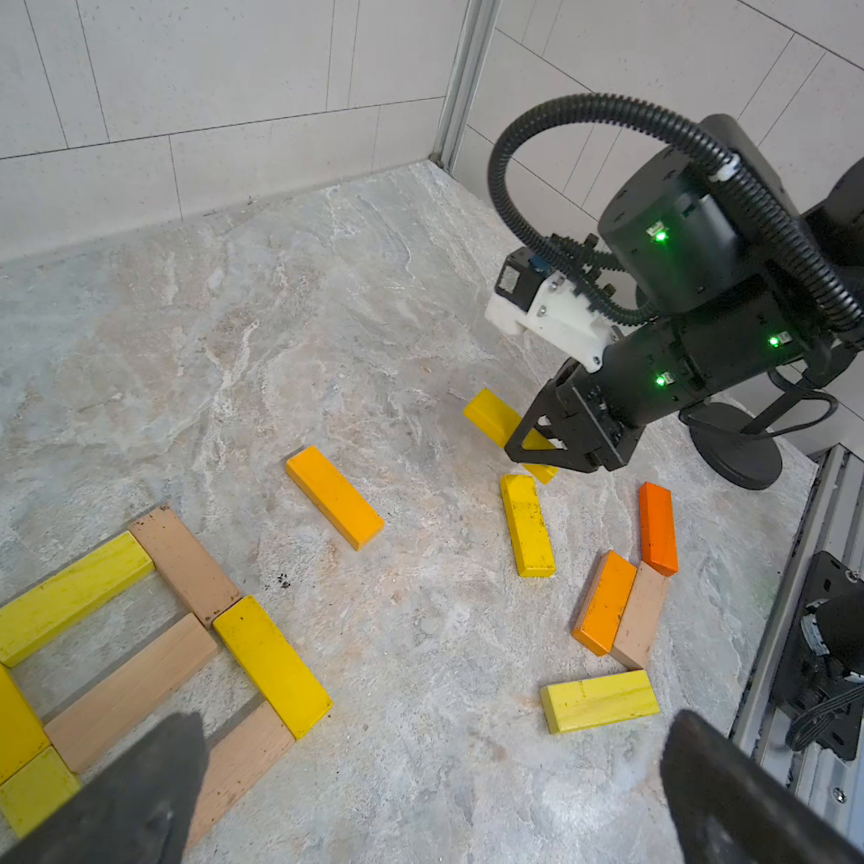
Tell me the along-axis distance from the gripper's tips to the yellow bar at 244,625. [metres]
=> approximately 0.173 metres
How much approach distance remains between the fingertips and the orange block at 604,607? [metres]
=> approximately 0.239 metres
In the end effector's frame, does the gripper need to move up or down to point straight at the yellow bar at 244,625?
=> down
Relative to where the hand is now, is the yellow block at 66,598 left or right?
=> left
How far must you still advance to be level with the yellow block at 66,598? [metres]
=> approximately 0.166 metres
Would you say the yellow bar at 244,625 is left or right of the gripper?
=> left
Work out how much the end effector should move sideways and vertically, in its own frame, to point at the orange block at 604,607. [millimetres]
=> right by 142 millimetres, down by 200 millimetres
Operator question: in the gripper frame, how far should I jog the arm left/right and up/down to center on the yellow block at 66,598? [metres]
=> left by 0.226 metres, down by 0.123 metres
